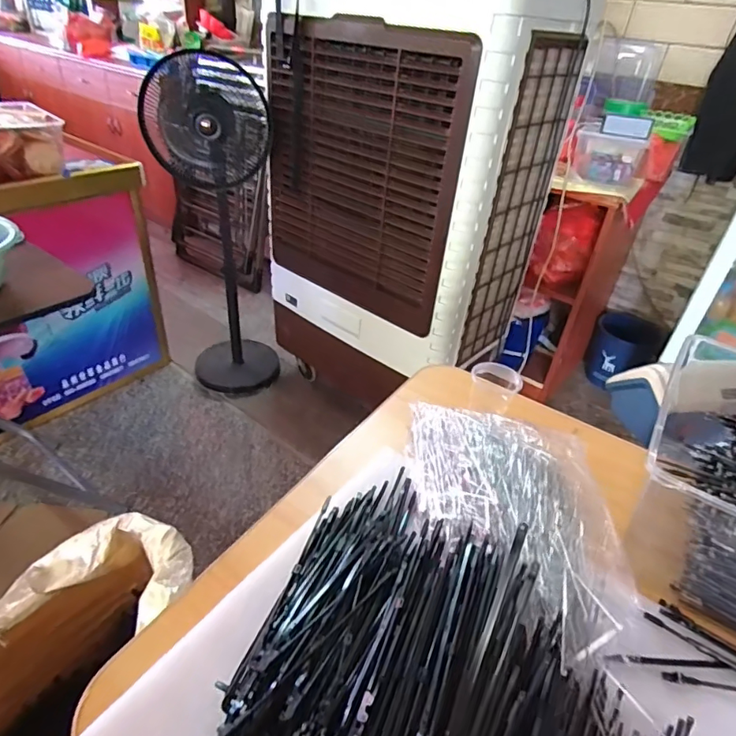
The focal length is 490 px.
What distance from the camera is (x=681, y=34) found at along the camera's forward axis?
1.56m

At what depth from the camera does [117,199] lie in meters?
1.43

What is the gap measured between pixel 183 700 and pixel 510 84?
1.03 m

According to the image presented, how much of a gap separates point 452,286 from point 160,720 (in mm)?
975

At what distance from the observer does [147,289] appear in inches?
63.86

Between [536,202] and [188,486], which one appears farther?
[188,486]

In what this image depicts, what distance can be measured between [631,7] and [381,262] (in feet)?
4.15

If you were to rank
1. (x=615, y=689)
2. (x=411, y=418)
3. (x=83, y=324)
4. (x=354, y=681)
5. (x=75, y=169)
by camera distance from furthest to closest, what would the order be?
1. (x=83, y=324)
2. (x=75, y=169)
3. (x=411, y=418)
4. (x=615, y=689)
5. (x=354, y=681)

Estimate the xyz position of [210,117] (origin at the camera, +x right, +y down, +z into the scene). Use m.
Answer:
(-0.385, -0.610, 1.190)

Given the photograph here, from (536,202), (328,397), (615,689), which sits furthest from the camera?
(328,397)

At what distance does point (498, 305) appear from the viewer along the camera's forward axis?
4.355 ft

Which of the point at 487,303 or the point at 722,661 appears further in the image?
the point at 487,303

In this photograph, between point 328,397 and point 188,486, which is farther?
point 328,397

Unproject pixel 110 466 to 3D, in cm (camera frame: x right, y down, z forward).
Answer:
(-76.5, 29.2, 144.8)

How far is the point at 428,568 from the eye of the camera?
1.336 feet

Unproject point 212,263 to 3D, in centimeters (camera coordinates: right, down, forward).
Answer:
(-85.1, -57.0, 267.2)

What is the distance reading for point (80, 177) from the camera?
130.5cm

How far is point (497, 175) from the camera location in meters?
1.02

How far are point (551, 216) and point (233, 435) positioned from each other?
3.915 feet

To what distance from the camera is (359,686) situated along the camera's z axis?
325 mm

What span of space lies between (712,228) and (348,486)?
5.809 feet

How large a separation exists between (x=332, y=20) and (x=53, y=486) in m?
1.33

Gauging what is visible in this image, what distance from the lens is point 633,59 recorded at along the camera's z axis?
163.7 cm
